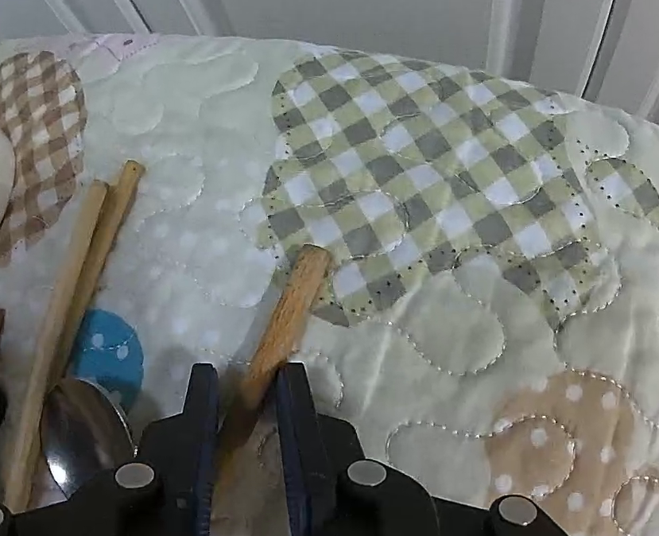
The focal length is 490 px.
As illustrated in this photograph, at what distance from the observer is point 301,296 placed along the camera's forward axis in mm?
130

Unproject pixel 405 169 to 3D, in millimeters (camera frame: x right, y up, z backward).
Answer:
(23, 28, -141)

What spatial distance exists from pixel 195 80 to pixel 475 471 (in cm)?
15.7

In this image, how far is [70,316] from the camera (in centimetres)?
13.6

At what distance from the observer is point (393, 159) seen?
0.143m

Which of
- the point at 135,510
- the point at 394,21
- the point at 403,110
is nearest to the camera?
the point at 135,510

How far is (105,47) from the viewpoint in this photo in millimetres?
186

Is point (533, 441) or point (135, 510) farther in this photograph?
point (533, 441)

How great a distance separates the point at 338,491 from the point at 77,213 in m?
0.132

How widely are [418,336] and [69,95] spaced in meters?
0.169

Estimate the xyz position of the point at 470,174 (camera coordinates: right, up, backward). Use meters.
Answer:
(0.042, 0.026, -0.137)

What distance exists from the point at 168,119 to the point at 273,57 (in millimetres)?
44

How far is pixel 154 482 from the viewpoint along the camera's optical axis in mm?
73

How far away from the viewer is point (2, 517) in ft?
0.188

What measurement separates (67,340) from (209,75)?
10.7cm

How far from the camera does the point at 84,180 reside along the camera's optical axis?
16.0cm

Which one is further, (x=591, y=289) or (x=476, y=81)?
(x=476, y=81)

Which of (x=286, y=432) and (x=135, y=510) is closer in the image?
(x=135, y=510)

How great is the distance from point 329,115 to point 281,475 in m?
0.108

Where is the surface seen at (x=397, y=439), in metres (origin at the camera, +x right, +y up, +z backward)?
(0.018, -0.042, -0.117)

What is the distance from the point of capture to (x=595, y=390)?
0.113 meters

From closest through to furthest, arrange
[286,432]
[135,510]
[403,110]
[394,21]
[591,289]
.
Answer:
[135,510] → [286,432] → [591,289] → [403,110] → [394,21]

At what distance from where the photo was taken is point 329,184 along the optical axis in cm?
14.3
